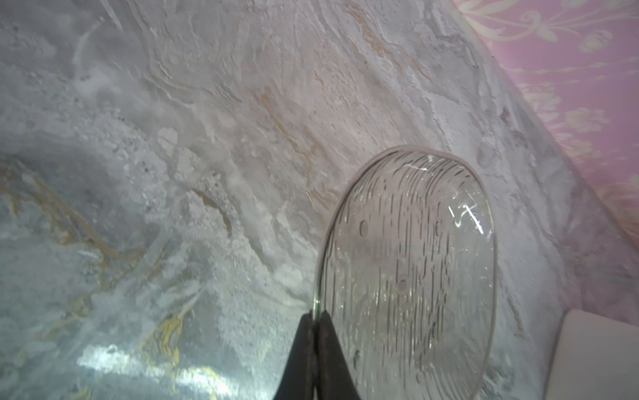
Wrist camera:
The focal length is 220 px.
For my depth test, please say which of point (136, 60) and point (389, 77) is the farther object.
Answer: The farther one is point (389, 77).
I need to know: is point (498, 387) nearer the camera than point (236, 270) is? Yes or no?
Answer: No
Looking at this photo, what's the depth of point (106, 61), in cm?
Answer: Roughly 13.3 centimeters.
